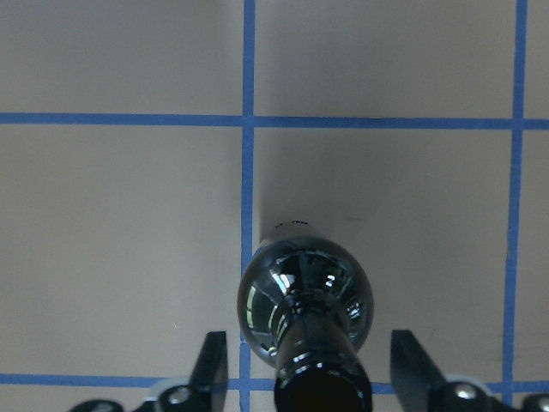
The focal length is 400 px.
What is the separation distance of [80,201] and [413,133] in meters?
0.305

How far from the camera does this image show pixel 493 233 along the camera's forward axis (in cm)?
35.9

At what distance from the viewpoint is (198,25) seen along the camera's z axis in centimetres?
34.9

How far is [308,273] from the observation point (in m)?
0.196

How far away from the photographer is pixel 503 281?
1.186 ft

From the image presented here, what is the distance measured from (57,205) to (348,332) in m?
0.293

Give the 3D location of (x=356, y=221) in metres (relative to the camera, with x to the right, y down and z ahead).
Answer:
(0.071, 0.014, 0.359)

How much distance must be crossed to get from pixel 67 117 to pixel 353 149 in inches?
10.12

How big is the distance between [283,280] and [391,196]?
0.195 metres

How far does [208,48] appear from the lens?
350 mm

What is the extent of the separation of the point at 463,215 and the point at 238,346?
23.7 centimetres

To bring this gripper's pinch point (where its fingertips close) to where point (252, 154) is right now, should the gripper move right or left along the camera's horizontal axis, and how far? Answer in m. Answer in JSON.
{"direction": "left", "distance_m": 0.035}

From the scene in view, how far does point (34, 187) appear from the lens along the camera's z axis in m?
0.356

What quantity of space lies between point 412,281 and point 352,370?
0.269 metres

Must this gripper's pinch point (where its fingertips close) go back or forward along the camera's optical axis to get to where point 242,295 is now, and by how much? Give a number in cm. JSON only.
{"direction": "forward", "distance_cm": 5.1}

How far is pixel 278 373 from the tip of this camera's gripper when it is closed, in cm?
4.5

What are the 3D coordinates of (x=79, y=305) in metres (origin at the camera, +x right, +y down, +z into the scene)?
(-0.182, 0.092, 0.362)

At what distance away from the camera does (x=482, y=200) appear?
1.173 ft

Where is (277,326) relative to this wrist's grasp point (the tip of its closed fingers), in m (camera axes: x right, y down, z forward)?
(-0.012, -0.003, 0.020)

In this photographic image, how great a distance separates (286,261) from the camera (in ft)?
0.663

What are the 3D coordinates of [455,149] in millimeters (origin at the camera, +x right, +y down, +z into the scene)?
(158, -50, 355)

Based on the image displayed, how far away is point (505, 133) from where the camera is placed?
35.4cm
